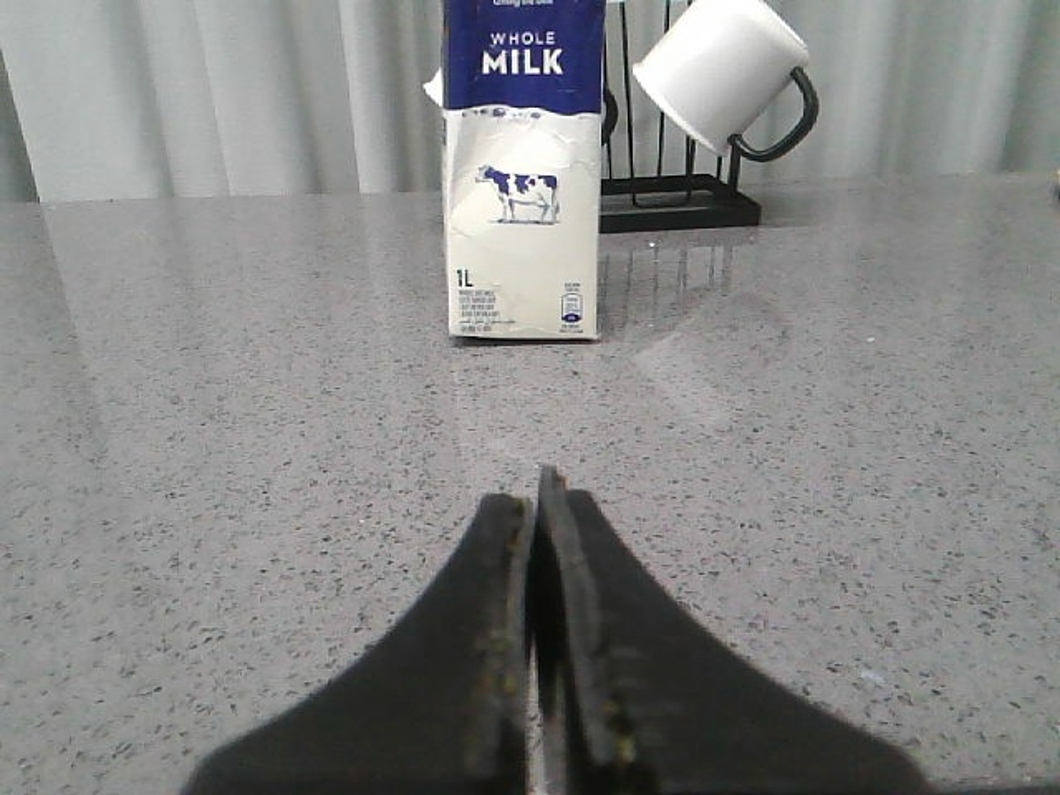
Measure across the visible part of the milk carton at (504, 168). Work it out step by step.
Actual size ≈ 7.1 cm
Edge pixels: (444, 167), (598, 170)
Size in pixels = √((598 − 444)² + (170 − 167)²) = 154 px
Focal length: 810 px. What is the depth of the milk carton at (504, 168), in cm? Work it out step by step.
Distance = focal length × actual size ÷ size in pixels = 810 × 7.1 ÷ 154 = 37.3 cm
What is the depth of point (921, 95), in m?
0.778
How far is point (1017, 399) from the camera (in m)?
0.339
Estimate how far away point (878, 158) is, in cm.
77.9
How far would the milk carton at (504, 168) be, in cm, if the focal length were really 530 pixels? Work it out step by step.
Distance = focal length × actual size ÷ size in pixels = 530 × 7.1 ÷ 154 = 24.4 cm
